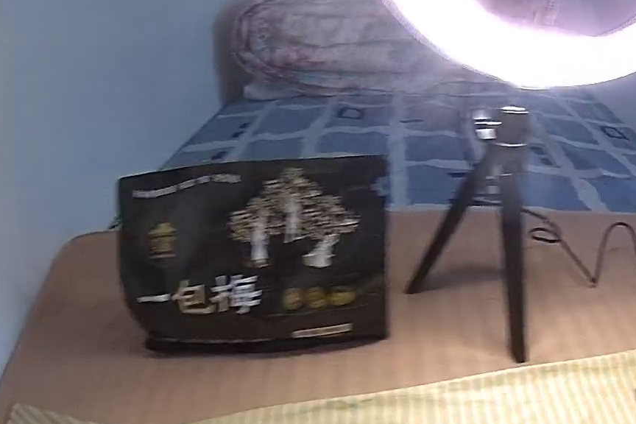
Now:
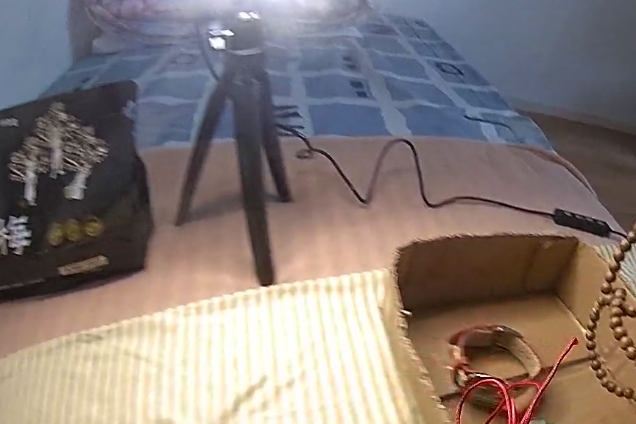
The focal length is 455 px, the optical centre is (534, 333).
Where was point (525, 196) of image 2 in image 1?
out of view
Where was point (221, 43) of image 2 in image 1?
[488, 133]
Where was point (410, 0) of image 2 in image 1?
hidden
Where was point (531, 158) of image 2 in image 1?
out of view
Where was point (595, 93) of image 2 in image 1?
out of view
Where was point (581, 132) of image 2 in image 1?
out of view
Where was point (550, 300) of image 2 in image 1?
out of view
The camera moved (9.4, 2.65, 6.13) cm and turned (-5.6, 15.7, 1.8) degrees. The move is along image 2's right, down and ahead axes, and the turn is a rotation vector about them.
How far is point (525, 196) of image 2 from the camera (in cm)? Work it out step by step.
Match in image 1: out of view, so can't triangulate
Depth by eye ≈ 52.9 cm
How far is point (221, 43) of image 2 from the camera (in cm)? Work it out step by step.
Match in image 1: (488, 133)
Lens distortion: too large to triangulate
Depth by eye ≈ 20.1 cm
